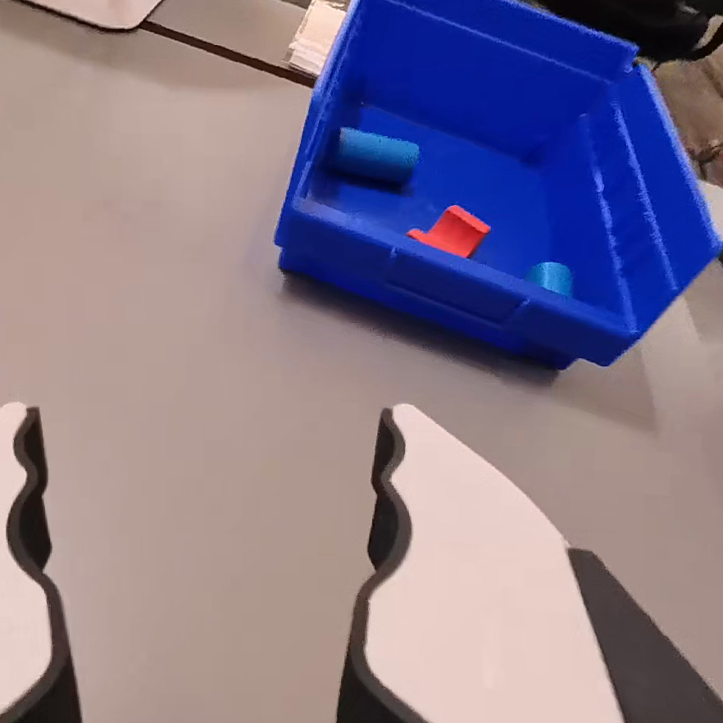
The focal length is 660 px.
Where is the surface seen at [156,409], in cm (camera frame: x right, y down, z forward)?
(-9.8, 2.3, 29.8)

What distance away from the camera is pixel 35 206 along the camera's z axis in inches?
14.33

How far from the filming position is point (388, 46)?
0.59 meters

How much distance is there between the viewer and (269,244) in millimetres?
426

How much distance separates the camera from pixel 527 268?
0.52 meters

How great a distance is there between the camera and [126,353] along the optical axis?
0.32 meters

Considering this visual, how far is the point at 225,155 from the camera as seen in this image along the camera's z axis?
48.0cm

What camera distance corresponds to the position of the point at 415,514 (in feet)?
0.32

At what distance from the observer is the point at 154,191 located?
41.9 centimetres

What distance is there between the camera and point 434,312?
41.3 cm
